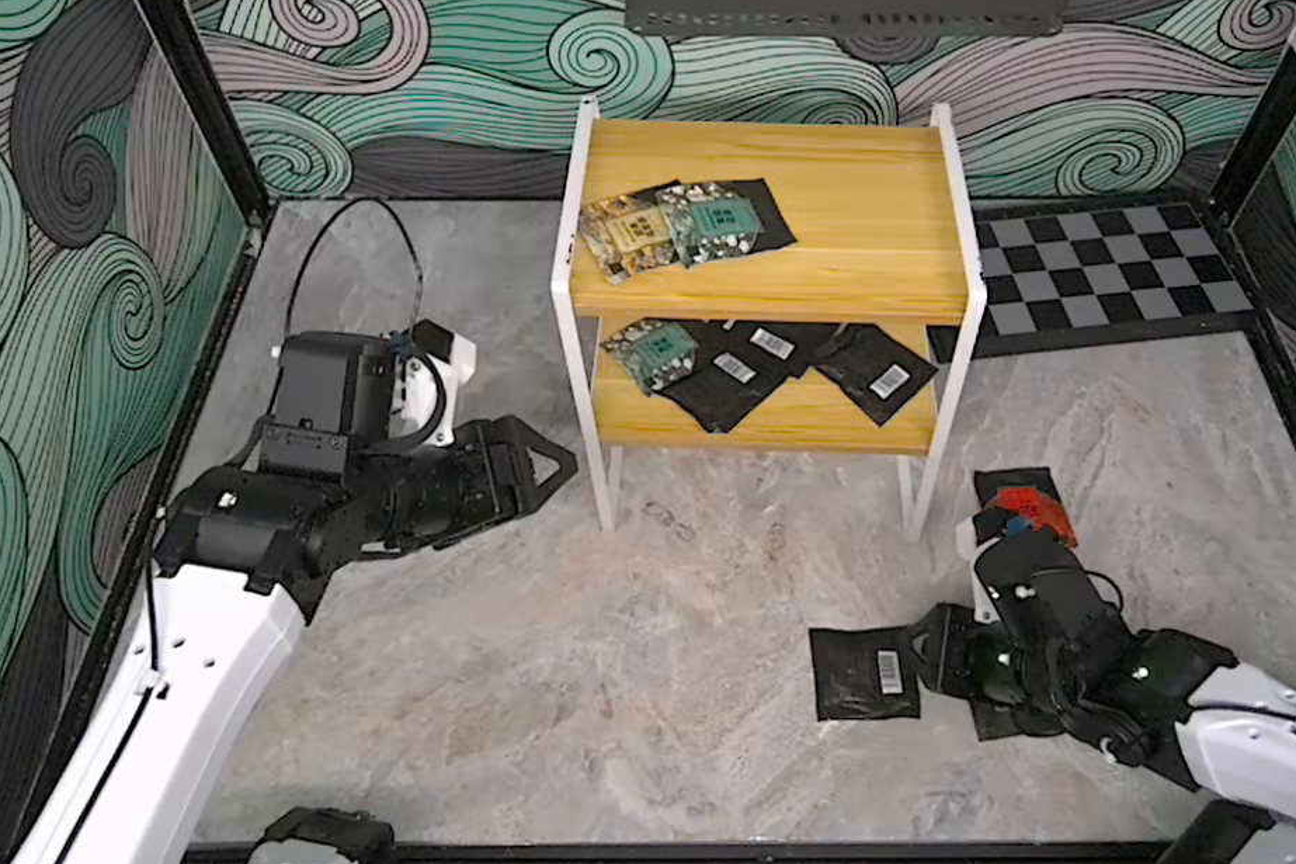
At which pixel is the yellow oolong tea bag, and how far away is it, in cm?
(628, 233), 74.3 cm
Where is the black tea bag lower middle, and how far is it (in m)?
(848, 353), 0.886 m
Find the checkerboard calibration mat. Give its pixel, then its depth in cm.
(1048, 273), 111.8 cm
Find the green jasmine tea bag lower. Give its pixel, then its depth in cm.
(656, 353), 88.6 cm
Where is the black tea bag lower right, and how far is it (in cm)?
(878, 368), 87.7 cm
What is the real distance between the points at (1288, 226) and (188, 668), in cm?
116.8
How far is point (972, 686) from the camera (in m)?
0.762
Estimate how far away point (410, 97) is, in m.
1.155
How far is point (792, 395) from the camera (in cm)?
86.5
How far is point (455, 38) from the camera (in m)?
1.116
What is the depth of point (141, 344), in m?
1.038
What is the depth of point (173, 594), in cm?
48.3
